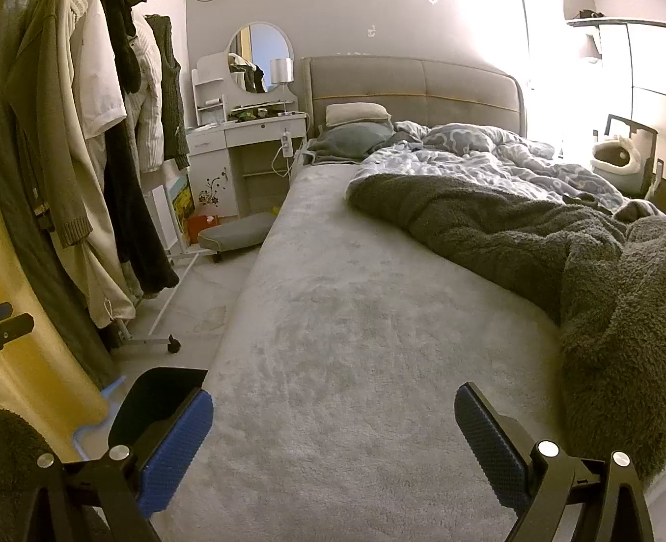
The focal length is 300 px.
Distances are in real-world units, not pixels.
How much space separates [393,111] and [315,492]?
1.912 m

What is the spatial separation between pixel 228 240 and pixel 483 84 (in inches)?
75.64

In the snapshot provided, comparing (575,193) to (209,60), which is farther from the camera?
(209,60)

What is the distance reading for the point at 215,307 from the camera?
1.149m

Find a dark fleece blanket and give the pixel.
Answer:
(604, 288)

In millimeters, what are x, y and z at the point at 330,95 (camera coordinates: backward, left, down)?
(-1631, 13, -1083)

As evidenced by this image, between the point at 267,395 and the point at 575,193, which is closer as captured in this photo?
the point at 267,395

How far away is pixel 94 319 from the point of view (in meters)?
0.645

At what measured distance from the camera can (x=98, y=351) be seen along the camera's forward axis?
727mm

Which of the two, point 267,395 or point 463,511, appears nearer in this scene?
point 463,511

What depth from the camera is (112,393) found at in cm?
75.8

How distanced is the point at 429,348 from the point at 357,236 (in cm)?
31.0

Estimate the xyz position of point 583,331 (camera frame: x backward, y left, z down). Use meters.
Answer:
(-0.199, -0.227, 0.048)

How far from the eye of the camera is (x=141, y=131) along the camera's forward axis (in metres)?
0.899

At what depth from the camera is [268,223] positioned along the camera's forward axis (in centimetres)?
164.6

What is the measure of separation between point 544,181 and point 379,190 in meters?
0.869

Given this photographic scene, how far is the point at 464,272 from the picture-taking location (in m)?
0.434

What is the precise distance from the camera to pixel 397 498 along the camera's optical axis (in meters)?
0.171
